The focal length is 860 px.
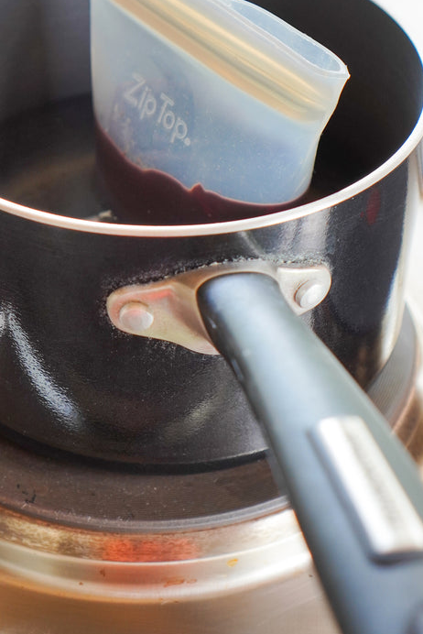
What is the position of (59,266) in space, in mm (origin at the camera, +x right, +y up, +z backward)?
(-48, 16, -272)

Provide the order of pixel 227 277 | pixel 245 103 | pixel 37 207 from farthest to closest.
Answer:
1. pixel 37 207
2. pixel 245 103
3. pixel 227 277

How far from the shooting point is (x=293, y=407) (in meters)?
0.21

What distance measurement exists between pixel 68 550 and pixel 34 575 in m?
0.02

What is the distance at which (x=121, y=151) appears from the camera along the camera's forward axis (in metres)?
0.38

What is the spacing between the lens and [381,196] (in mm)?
289

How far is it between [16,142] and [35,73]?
0.04 meters

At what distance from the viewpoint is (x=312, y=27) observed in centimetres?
44

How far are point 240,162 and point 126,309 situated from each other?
0.10 meters

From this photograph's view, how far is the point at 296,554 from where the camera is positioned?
35 centimetres

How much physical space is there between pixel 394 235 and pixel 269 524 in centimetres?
13

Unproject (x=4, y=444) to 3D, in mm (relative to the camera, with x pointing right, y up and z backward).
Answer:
(-90, -55, -371)

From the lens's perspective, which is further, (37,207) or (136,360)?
(37,207)

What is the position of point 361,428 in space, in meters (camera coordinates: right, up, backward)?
(0.04, -0.03, -0.21)

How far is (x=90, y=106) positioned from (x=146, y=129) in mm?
148

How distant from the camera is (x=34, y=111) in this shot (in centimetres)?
49

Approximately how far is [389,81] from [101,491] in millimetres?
228

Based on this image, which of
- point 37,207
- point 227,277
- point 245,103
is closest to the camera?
point 227,277

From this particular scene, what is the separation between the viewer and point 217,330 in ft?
0.82

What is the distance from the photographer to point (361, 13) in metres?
0.41

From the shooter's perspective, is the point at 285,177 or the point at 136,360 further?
the point at 285,177

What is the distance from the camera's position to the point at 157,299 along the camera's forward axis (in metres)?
0.27

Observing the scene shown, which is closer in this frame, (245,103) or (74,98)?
(245,103)
